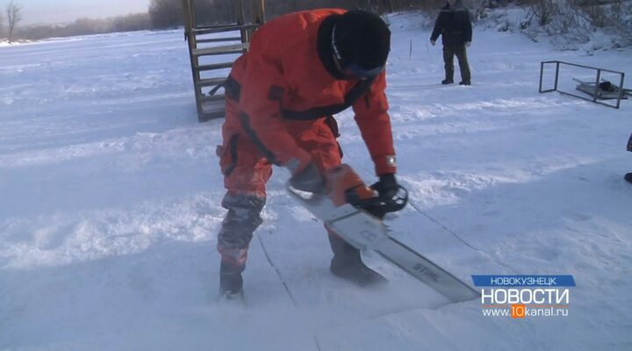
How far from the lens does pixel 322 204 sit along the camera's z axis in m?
2.32

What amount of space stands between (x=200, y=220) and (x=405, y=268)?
2.01 metres

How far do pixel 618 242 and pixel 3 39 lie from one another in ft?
229

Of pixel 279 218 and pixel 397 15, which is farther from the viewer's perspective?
pixel 397 15

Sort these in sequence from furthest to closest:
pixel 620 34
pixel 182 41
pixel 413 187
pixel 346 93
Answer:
pixel 182 41 → pixel 620 34 → pixel 413 187 → pixel 346 93

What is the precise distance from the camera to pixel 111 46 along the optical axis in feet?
87.2

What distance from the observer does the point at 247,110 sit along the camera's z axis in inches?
87.1

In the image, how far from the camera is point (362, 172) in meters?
4.80

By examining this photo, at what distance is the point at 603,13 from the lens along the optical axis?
1441cm

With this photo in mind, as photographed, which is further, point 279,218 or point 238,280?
point 279,218

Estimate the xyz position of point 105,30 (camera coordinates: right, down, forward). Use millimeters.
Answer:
(-33795, -23353, 73812)

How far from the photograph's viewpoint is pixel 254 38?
231cm

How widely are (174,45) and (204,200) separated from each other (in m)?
21.6

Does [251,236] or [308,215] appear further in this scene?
[308,215]

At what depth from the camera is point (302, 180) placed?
2207 millimetres

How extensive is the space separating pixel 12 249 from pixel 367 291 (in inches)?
107

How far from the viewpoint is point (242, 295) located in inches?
110

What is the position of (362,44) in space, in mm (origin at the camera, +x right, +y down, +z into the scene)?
(201, -573, 2004)

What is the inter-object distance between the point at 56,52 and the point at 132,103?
19.3 m

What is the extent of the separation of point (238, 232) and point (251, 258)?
2.24 ft

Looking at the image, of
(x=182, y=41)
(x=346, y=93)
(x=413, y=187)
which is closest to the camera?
(x=346, y=93)

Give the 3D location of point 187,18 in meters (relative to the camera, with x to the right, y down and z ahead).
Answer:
(-1.96, -2.38, 6.98)

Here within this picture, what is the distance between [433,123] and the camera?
6.38 metres
